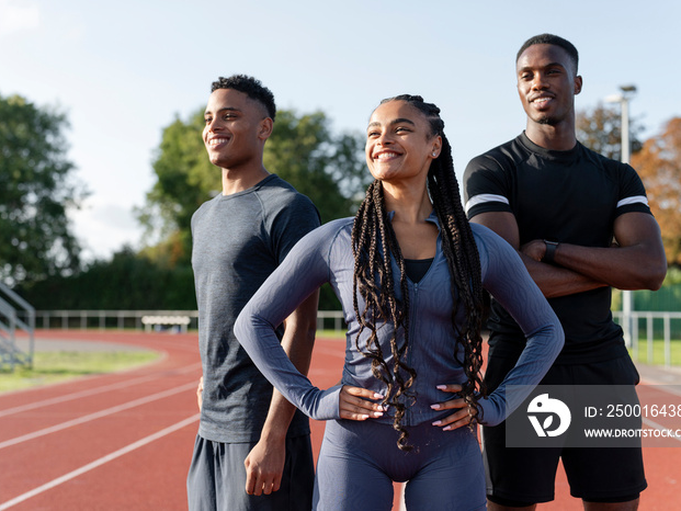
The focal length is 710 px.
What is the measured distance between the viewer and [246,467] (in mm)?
2325

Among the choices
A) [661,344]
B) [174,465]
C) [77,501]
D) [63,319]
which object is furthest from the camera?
[63,319]

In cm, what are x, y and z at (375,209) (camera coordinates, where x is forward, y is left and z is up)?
(206, -10, 13)

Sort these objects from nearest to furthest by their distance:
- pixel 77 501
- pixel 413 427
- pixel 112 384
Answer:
pixel 413 427 < pixel 77 501 < pixel 112 384

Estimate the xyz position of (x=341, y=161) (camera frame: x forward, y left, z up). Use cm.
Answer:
(3878, -6, 511)

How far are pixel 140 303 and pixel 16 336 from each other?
6.01 meters

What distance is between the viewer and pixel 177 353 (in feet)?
64.7

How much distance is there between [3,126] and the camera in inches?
1423

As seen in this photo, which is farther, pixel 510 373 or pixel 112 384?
pixel 112 384

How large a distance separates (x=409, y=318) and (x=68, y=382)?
492 inches

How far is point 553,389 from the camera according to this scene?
100 inches

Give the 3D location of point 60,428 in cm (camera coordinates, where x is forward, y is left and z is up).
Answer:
(844, 333, -206)

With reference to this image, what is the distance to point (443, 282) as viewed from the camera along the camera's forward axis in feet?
6.20

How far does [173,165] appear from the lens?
42.5 meters

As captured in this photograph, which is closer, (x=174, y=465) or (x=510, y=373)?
(x=510, y=373)

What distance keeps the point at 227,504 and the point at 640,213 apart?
5.81 feet

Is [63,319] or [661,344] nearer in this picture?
[661,344]

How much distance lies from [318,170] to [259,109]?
35140mm

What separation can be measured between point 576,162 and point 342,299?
111 centimetres

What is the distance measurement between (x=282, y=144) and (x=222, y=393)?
33.3 meters

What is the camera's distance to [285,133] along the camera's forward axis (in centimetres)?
3644

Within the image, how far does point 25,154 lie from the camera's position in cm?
3622

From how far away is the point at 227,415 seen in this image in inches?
98.2
